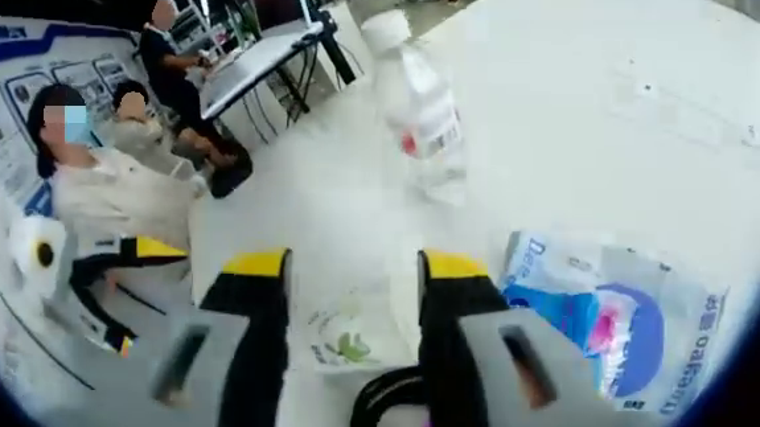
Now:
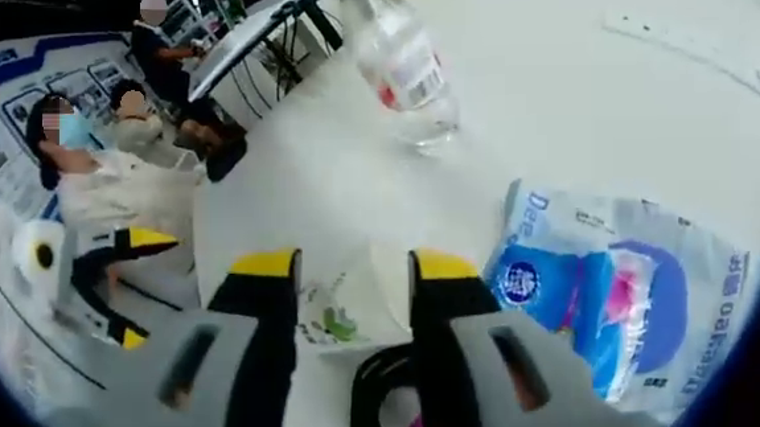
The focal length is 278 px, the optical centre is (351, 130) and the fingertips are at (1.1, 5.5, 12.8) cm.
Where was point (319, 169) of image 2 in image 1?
[327, 202]
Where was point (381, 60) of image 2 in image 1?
[408, 114]
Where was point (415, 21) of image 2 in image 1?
[443, 81]
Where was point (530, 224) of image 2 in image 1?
[528, 267]
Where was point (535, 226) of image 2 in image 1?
[532, 269]
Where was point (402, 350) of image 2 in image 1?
[409, 371]
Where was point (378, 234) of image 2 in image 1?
[384, 267]
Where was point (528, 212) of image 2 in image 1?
[526, 257]
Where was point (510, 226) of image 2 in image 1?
[510, 269]
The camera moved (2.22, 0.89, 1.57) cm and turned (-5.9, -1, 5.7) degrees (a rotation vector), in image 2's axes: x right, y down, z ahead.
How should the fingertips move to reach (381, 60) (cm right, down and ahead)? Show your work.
In image 1: (408, 114)
Lens distortion: small
With the camera's turn undone = (408, 114) rotated by (5.9, 1, -5.7) degrees = (410, 79)
Disparity in x = 410 - 381 = 29 px
Pixels from centre = 410 - 351 = 59 px
Depth = (focal length * move right - pixels from centre * move ahead) / disparity = (278 * 2.22 - 59 * 1.57) / 29 = (617.16 - 92.63) / 29 = 524.53 / 29 = 18.1 cm
Right of the camera = (x - centre x) * depth / focal length = (381 - 351) * 18.1 / 278 = 2.0 cm
Down from the camera = (y - centre y) * depth / focal length = (60 - 130) * 18.1 / 278 = -4.6 cm
Offset = (right, down, depth) - fingertips = (2.0, -4.6, 18.1) - (1.1, 5.5, 12.8) = (0.9, -10.1, 5.3) cm
Between the fingers? no
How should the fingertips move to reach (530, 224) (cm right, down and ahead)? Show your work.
In image 1: (528, 267)
Lens distortion: too large to triangulate
Depth by eye ≈ 13.6 cm
Right of the camera ≈ 10.8 cm
Down from the camera ≈ 5.7 cm
Offset = (right, down, depth) - fingertips = (10.8, 5.7, 13.6) - (1.1, 5.5, 12.8) = (9.7, 0.2, 0.8) cm
Between the fingers? no
